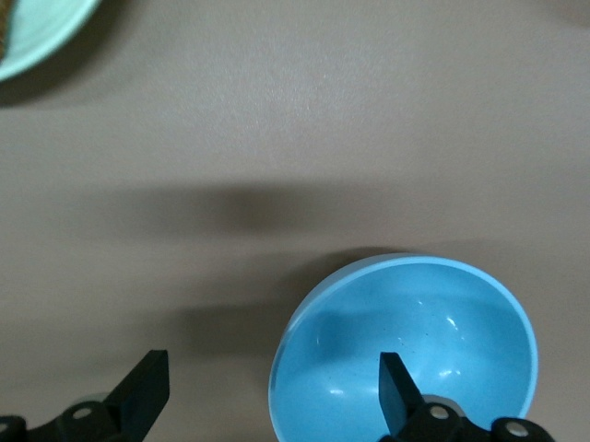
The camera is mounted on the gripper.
For the fingertips to meet the green bowl at (41, 25), what sideways, vertical and forward/back shift is required, in cm? Tell me briefly.
10.8 cm left, 15.4 cm up and 1.3 cm forward from the fingertips.
